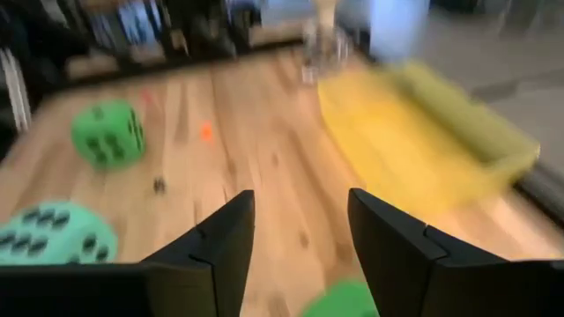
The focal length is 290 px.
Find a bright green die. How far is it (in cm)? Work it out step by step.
Pixel: (108, 137)
Edge pixels: (94, 105), (121, 165)
Size in pixels = sqrt((121 - 94)**2 + (165 - 105)**2) = 66 px
True size ~ 10.0 cm
Distance = focal length * true size / size in pixels = 290 * 10.0 / 66 = 43.9 cm
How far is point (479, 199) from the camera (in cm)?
35.8
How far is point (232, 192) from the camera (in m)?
0.401
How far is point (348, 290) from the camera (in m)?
0.280
